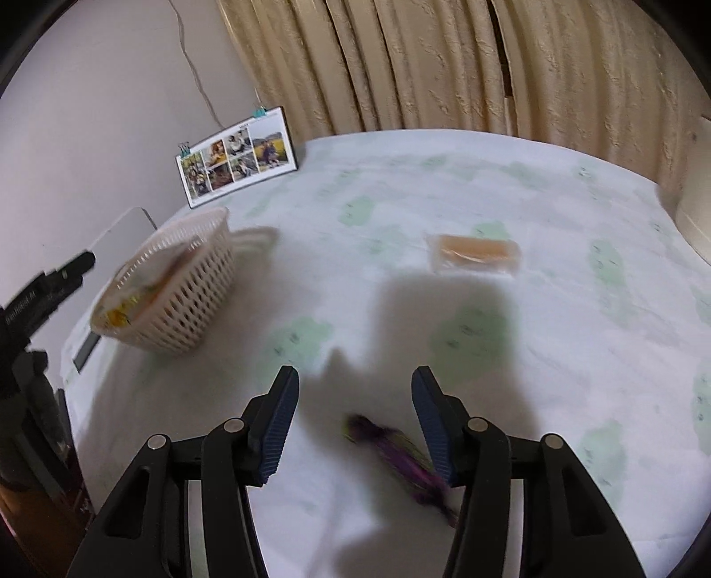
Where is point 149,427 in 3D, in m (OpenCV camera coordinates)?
(-0.175, 0.108, 0.166)

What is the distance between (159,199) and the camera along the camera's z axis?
82.7cm

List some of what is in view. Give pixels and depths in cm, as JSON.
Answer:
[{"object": "pale pink plastic basket", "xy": [196, 276], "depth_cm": 18.6}, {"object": "purple wrapped snack", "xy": [400, 460], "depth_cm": 12.1}, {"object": "clipped photo card", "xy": [238, 156], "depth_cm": 47.8}]

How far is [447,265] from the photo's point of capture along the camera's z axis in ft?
0.689

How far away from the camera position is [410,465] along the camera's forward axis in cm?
11.8

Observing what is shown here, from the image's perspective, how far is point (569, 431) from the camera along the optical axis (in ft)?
0.330

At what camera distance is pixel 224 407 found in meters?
0.168

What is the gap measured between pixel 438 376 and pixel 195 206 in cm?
63.8

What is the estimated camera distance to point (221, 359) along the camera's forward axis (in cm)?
19.9

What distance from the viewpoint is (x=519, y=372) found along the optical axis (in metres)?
0.135

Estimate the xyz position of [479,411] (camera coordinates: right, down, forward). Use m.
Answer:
(0.068, 0.059, 0.128)

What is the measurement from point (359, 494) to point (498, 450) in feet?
0.282

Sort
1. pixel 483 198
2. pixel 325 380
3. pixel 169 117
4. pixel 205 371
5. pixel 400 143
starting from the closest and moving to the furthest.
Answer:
pixel 325 380 < pixel 205 371 < pixel 483 198 < pixel 400 143 < pixel 169 117

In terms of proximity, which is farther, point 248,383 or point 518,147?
point 518,147

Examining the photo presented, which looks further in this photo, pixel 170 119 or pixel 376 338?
pixel 170 119

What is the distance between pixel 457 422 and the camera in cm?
7.6

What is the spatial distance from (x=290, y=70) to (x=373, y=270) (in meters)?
1.146

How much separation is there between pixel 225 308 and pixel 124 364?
0.161 m
